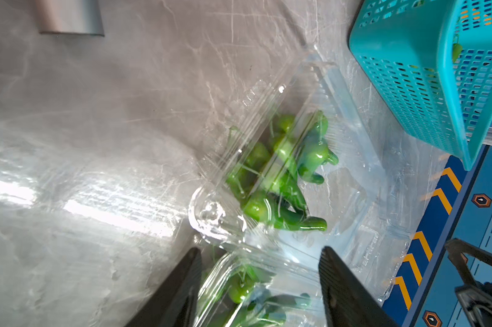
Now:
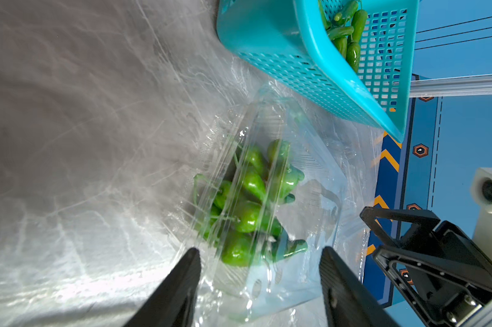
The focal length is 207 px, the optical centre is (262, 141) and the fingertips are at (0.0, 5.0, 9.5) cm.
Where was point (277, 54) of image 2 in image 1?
[396, 62]
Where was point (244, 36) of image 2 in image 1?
[371, 45]
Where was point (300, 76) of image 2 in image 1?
[402, 84]
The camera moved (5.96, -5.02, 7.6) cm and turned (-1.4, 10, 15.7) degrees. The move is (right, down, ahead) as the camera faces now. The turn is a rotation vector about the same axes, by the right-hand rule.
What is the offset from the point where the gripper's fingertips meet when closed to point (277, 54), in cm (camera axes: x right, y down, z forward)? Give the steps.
In image 1: (396, 62)
Lens distortion: small
With the camera's turn undone = (396, 62) rotated by (1.4, -10, -15.7) degrees = (327, 36)
Shift in x = 327 - 277 = 50 px
Pixels from centre = 327 - 262 = 65 px
Depth = (focal length × move right - pixels from centre × move ahead) / shift = (207 × 5.96 - 65 × 7.6) / 50 = (1233.72 - 494) / 50 = 739.72 / 50 = 14.8 cm
Right of the camera ≈ 1.1 cm
Down from the camera ≈ -5.8 cm
Offset = (right, down, depth) - fingertips = (1.1, -5.8, 14.8) - (0.0, 5.0, 9.5) = (1.1, -10.8, 5.3) cm
Is that point where the fingertips would close? no
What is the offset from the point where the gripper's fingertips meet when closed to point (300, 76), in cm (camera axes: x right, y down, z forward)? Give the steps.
In image 1: (402, 84)
Lens distortion: small
With the camera's turn undone = (402, 84) rotated by (1.4, -10, -15.7) degrees = (337, 55)
Shift in x = 337 - 300 = 37 px
Pixels from centre = 337 - 262 = 75 px
Depth = (focal length × move right - pixels from centre × move ahead) / shift = (207 × 5.96 - 75 × 7.6) / 37 = (1233.72 - 570) / 37 = 663.72 / 37 = 17.9 cm
Right of the camera ≈ 3.3 cm
Down from the camera ≈ -5.3 cm
Offset = (right, down, depth) - fingertips = (3.3, -5.3, 17.9) - (0.0, 5.0, 9.5) = (3.3, -10.3, 8.4) cm
Is that point where the fingertips would close? no
